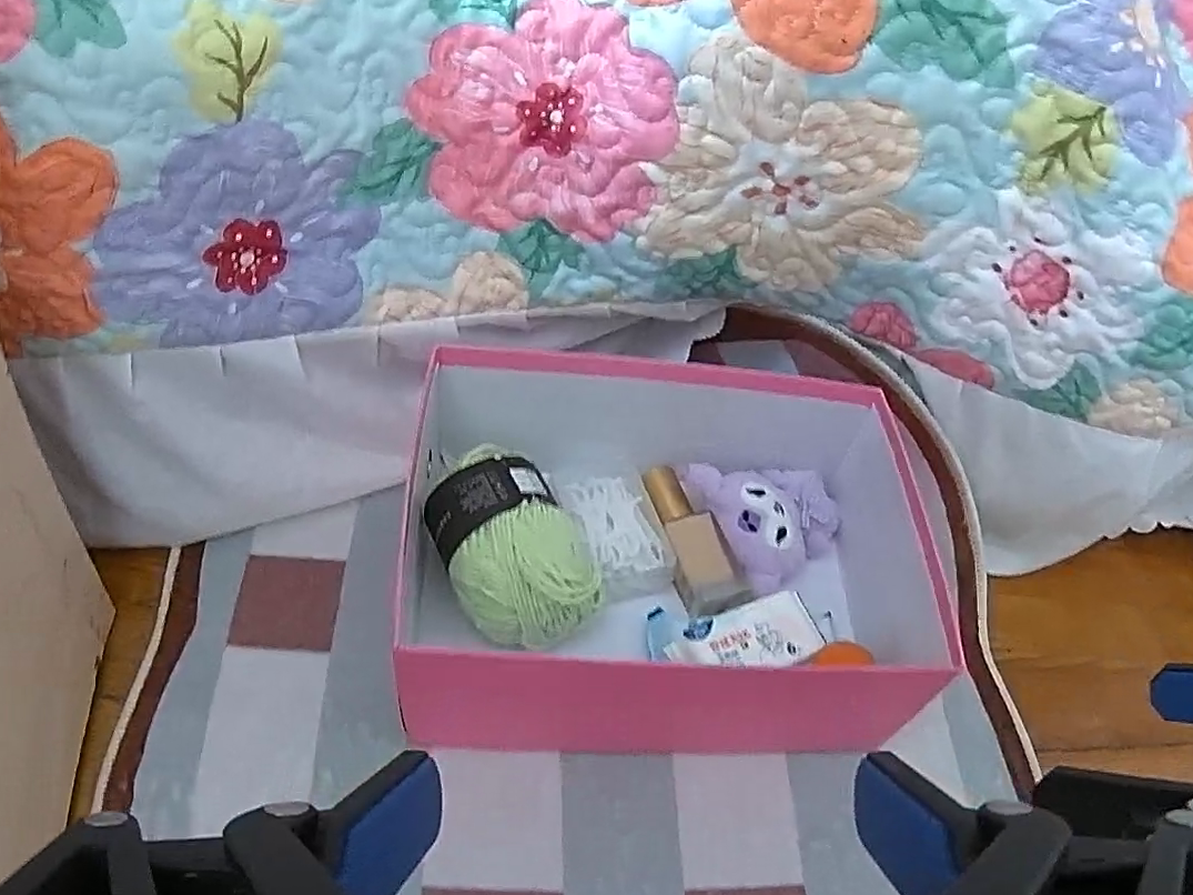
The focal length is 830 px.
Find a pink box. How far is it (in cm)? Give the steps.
Location: (566, 410)
Opposite edges: (672, 751), (693, 364)
Apparent span = sqrt((693 - 672)^2 + (751 - 364)^2) = 388 px
Real span: about 22.8 cm
Depth = focal length * real span / apparent span = 830 * 22.8 / 388 = 48.8 cm
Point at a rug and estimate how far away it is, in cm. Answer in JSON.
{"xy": [566, 871], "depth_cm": 40.6}
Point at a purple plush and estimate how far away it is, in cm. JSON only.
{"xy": [776, 521], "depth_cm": 52.0}
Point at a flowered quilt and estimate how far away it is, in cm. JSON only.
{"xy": [1115, 154], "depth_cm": 33.4}
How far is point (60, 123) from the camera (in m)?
0.27
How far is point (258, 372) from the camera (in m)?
0.44
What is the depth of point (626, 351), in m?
0.55
